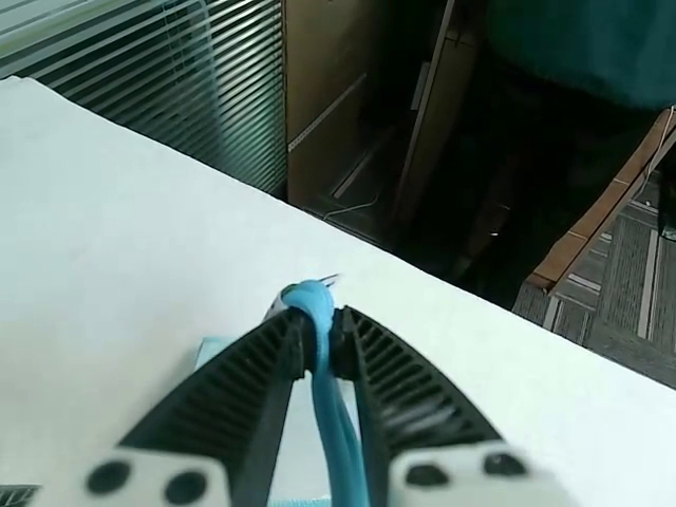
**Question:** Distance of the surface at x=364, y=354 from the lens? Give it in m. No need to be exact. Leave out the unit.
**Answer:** 0.11

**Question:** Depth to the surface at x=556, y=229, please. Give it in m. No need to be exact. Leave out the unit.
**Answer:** 1.18

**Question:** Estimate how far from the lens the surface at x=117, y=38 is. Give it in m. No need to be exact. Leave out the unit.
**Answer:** 0.81

